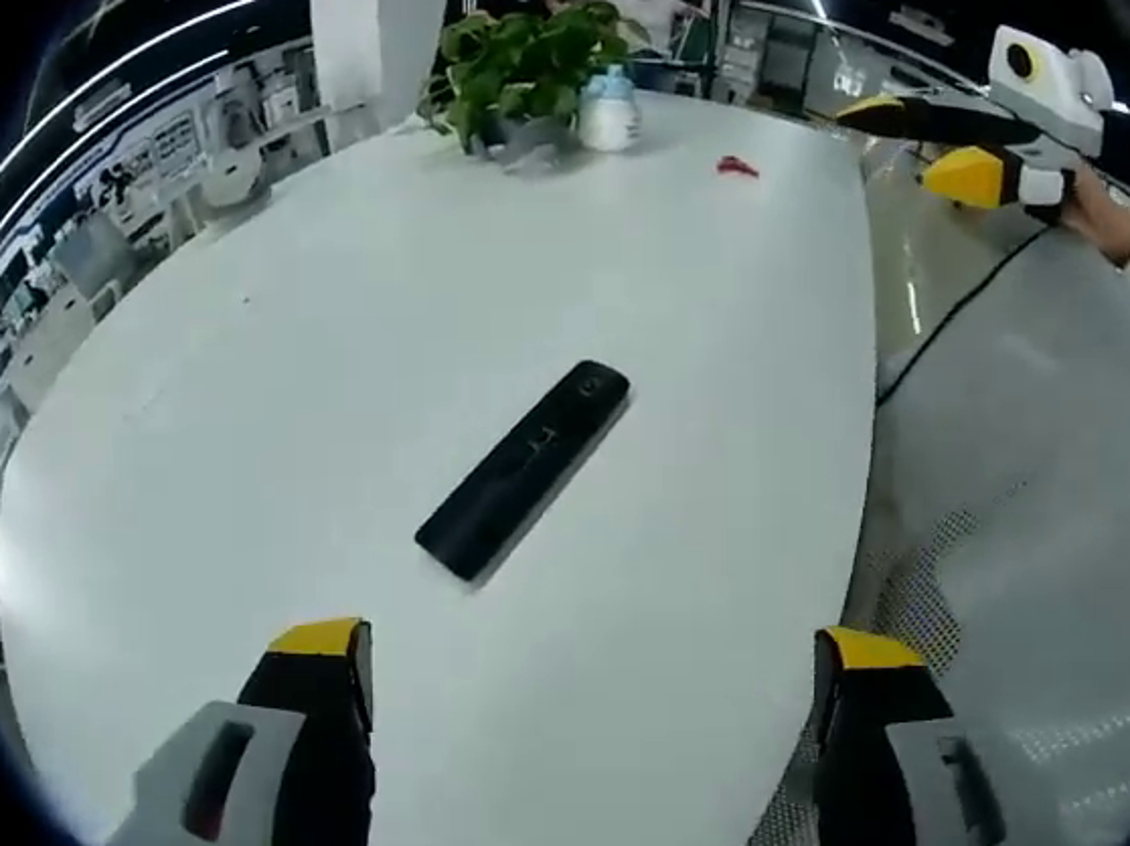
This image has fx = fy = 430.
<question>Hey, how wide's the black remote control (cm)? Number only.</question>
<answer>3.8</answer>
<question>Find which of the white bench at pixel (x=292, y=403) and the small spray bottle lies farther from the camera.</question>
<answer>small spray bottle</answer>
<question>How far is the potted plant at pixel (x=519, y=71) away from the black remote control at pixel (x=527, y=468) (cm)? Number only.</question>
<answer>60.4</answer>
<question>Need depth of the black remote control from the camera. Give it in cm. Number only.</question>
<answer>21.5</answer>
